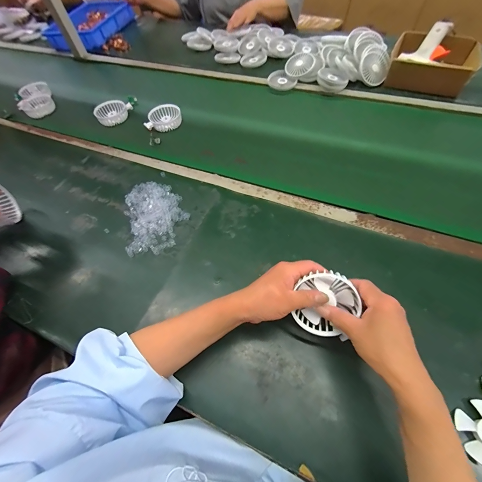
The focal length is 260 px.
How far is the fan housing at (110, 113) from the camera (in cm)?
76.1
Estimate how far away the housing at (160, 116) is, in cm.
72.9
